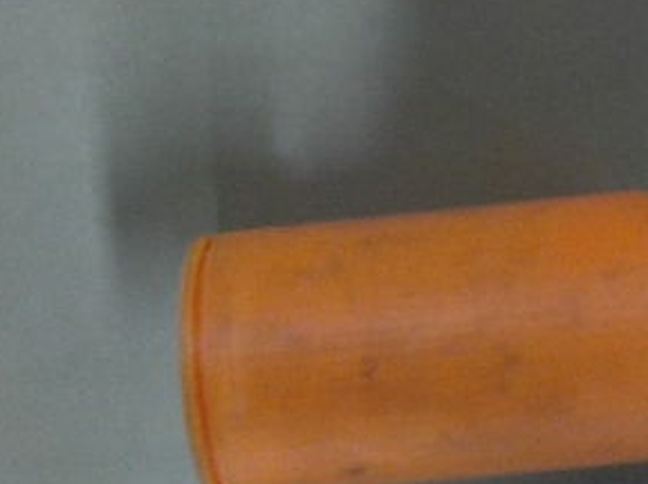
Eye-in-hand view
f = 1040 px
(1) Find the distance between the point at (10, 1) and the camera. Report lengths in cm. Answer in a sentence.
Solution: The camera sees the point at (10, 1) at a depth of 19.2 centimeters.
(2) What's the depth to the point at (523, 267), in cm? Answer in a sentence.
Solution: The camera is separated from the point at (523, 267) by 16.3 centimeters.
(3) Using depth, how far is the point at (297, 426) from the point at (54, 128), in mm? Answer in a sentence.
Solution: The direct distance between the point at (297, 426) and the point at (54, 128) works out to 76 millimeters.
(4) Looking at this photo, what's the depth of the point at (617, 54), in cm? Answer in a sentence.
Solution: The point at (617, 54) sits 19.0 centimeters from the camera.
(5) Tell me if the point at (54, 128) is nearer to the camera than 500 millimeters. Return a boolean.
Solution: true
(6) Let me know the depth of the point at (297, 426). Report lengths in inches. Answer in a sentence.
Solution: The camera sees the point at (297, 426) at a depth of 6.5 inches.
